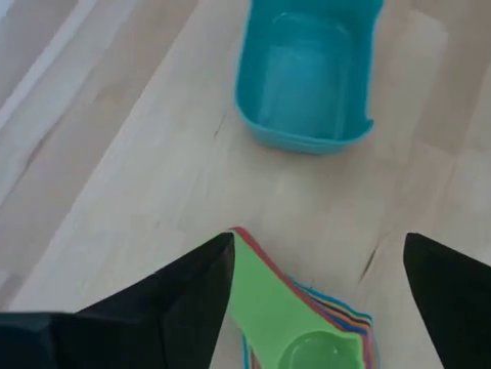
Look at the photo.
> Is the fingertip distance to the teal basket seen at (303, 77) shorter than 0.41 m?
yep
